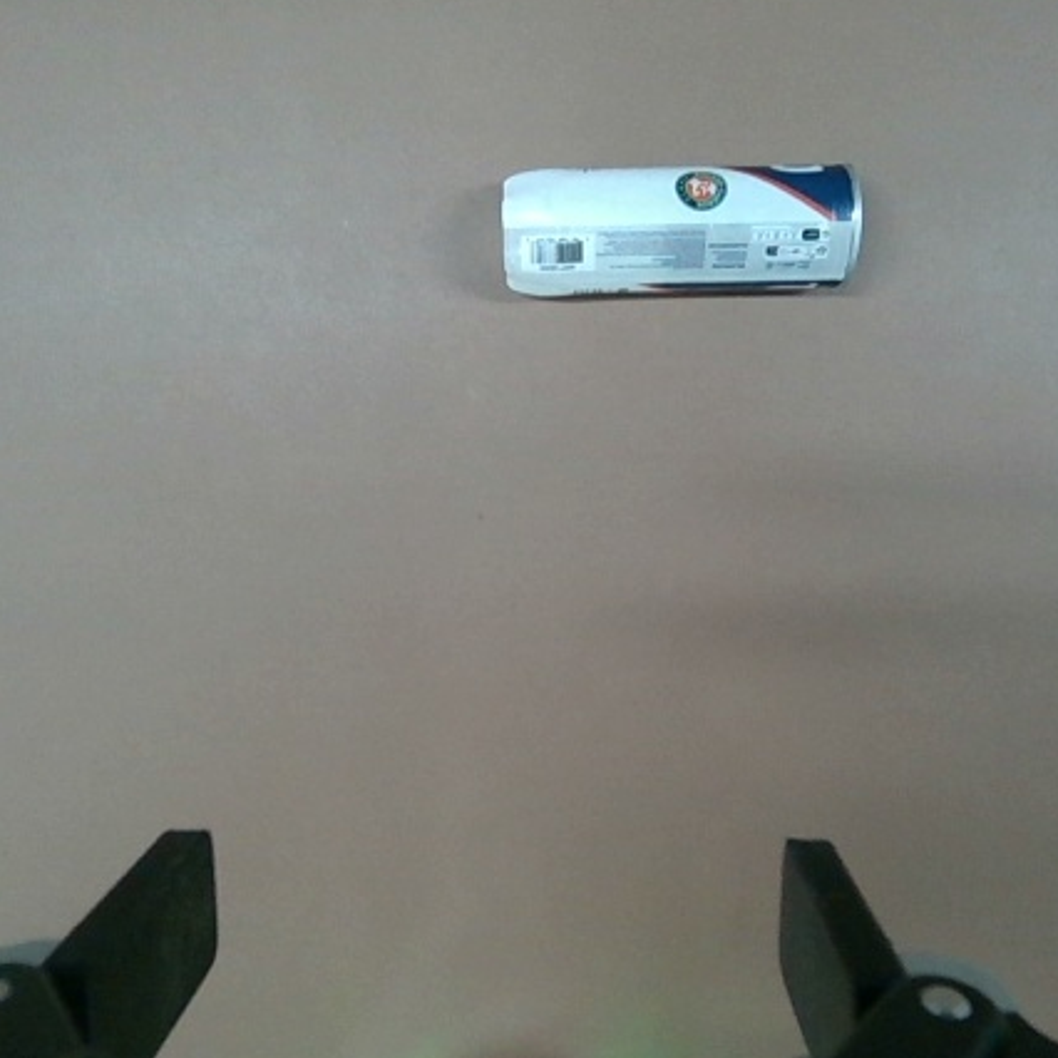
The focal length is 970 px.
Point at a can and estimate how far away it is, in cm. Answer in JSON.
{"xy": [589, 232], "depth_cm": 56.5}
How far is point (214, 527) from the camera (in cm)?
67.0
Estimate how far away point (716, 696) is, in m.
0.69
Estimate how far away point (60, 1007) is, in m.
0.10
